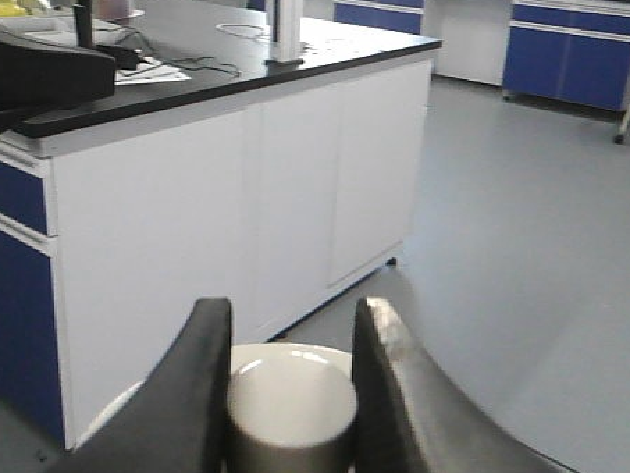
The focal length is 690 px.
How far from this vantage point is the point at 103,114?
123.1 centimetres

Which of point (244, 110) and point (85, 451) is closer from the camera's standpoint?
point (85, 451)

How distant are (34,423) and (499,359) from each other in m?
1.23

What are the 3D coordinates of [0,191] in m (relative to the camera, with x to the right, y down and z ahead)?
(-0.607, -0.087, 1.305)

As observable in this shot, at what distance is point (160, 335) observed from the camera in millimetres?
1558

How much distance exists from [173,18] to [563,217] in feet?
6.01

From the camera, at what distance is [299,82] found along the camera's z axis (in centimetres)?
167.0

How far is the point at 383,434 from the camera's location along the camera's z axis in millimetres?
96

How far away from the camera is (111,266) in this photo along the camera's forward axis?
1.38 m

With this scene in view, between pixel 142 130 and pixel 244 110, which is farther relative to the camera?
pixel 244 110

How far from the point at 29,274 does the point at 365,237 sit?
1126 millimetres

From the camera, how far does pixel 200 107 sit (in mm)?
1430

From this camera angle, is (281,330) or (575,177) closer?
(281,330)

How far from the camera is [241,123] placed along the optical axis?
1.55m

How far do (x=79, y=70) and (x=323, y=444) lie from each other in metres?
0.30

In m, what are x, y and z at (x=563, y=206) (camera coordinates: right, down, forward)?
(1.113, -0.138, 3.112)

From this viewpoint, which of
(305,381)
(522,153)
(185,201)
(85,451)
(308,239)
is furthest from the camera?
(522,153)

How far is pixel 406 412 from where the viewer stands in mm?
86

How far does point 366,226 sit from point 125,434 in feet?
6.95

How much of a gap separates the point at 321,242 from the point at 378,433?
189.4cm

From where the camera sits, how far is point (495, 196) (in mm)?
3158

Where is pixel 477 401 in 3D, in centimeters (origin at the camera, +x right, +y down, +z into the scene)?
(41.7, 42.1, 182.4)

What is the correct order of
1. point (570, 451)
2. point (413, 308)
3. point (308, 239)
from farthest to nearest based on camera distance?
1. point (413, 308)
2. point (308, 239)
3. point (570, 451)
